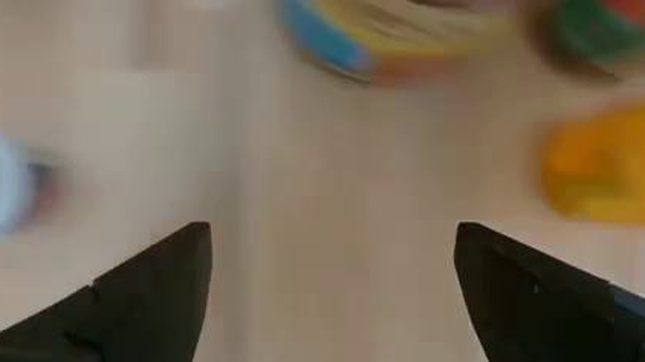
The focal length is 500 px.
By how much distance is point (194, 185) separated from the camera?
0.666 feet

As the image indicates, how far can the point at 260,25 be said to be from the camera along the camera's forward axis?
16.4cm

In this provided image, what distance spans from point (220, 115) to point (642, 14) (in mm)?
148

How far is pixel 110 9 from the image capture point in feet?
0.66

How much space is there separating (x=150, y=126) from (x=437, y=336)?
0.14 meters

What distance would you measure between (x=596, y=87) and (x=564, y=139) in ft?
0.09

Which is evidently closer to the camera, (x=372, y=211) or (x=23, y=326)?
(x=23, y=326)

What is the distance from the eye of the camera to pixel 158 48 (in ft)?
0.67

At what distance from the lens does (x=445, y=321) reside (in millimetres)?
170

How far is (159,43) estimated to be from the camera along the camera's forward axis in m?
0.20

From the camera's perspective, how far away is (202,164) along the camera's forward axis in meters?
0.20

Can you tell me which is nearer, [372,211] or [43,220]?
[372,211]

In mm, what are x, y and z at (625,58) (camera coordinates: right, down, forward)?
(91, -37, 152)

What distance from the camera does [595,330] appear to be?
0.07 metres

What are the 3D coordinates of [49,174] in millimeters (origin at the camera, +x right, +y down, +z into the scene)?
(-109, -2, 190)

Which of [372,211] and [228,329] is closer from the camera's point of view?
[372,211]

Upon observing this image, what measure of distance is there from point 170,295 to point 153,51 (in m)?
0.15

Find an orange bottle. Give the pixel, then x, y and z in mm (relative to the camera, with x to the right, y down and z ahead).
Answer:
(610, 161), at (82, -6, 145)
